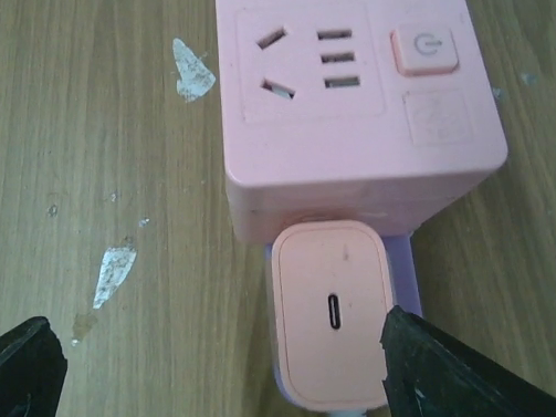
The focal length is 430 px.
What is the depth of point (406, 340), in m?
0.083
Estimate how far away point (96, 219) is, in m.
0.187
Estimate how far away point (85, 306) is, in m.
0.177
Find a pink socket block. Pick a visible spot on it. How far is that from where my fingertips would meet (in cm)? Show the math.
Where the fingertips would meet: pixel (222, 340), depth ~ 9.6 cm
Pink socket block: pixel (359, 115), depth ~ 9.2 cm
Forward = object depth - fingertip depth = 9.2 - 9.6 = -0.4 cm
Right of the fingertips ~ 2.9 cm
Down from the fingertips ~ -4.9 cm
Total distance = sqrt(forward**2 + right**2 + down**2) = sqrt((-0.4)**2 + 2.9**2 + (-4.9)**2) = 5.7 cm
